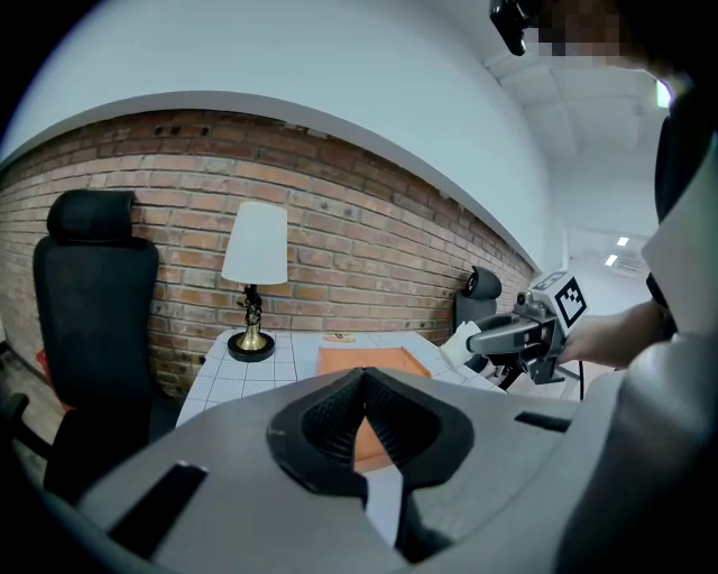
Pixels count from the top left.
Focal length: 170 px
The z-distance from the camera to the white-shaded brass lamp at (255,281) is 0.32 metres.
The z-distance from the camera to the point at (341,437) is 0.07 metres.
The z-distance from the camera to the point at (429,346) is 0.68 metres.
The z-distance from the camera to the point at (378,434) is 0.08 metres.
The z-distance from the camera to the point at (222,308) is 0.46 metres.
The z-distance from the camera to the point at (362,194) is 0.57 metres.
